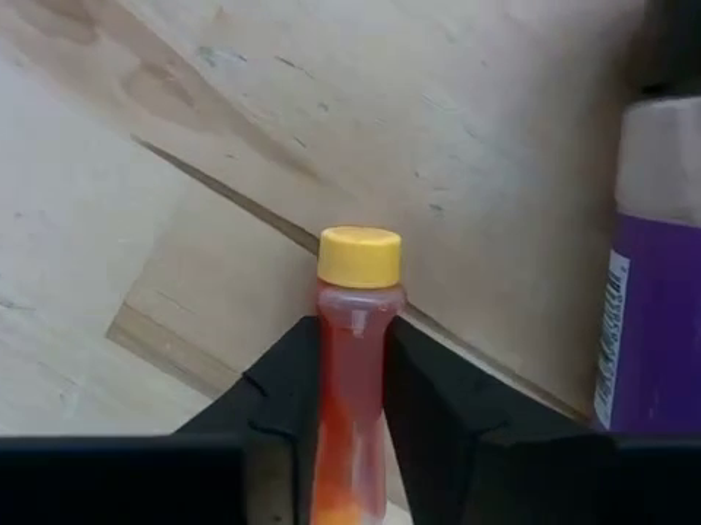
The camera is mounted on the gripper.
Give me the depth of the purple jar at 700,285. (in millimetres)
73 mm
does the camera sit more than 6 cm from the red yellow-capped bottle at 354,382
yes
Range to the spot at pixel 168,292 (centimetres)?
10.1 cm
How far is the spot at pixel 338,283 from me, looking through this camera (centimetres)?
9.5 cm
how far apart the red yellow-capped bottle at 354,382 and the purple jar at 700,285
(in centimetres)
6.0 cm
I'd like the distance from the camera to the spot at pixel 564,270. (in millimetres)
105 mm
